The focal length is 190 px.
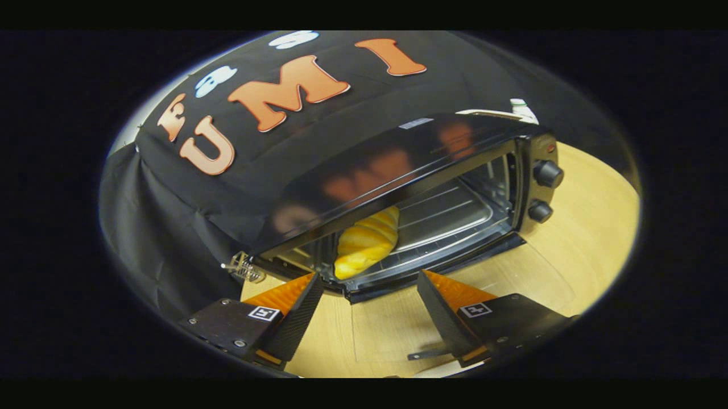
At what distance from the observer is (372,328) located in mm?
216

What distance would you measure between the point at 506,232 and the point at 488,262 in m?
0.06

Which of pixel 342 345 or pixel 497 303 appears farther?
pixel 342 345

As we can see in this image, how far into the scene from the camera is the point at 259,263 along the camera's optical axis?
0.19m

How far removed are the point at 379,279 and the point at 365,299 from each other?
0.149 ft

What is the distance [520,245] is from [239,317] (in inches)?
12.53

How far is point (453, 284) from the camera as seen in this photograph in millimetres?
112

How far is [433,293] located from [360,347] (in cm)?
18.7

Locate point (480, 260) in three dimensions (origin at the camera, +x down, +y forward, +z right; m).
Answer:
(0.080, 0.224, 0.163)

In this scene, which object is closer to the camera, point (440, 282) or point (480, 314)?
point (480, 314)

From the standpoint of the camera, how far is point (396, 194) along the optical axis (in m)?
0.15

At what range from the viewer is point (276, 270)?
0.666 feet

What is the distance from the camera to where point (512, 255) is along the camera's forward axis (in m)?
0.20

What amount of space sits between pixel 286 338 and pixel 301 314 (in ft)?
0.09

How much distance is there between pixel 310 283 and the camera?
12.5 cm

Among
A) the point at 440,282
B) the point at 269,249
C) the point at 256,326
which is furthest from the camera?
the point at 269,249

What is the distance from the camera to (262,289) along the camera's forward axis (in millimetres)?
415

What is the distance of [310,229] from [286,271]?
0.332 ft

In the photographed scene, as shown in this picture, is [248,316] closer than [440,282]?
Yes

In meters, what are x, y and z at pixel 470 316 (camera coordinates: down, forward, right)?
(0.056, 0.064, 0.049)

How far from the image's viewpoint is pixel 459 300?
88 mm

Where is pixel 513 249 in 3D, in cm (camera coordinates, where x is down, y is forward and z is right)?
(6.2, 20.2, 21.2)

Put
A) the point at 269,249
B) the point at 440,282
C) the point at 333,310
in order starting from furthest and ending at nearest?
the point at 333,310, the point at 269,249, the point at 440,282
